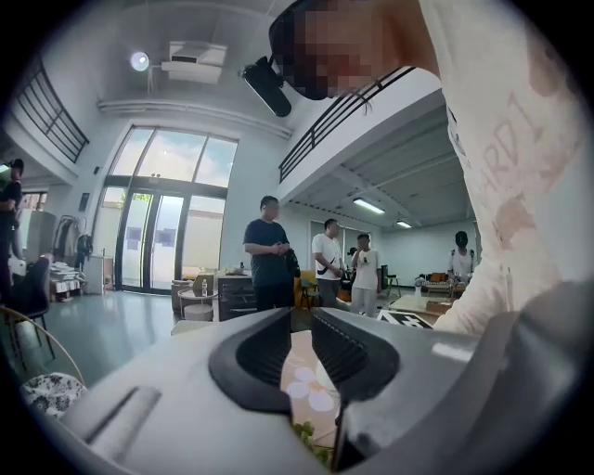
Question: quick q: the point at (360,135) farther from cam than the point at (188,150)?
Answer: nope

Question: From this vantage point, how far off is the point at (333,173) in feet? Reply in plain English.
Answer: Along the camera's viewing axis, the point at (333,173) is 6.8 feet out.

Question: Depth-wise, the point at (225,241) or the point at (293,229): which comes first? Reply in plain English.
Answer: The nearer to the camera, of the point at (225,241) and the point at (293,229), is the point at (225,241).

